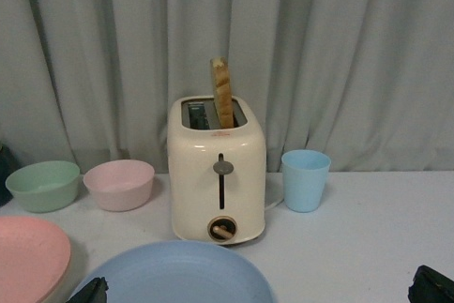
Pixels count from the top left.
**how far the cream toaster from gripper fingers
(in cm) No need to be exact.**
36 cm

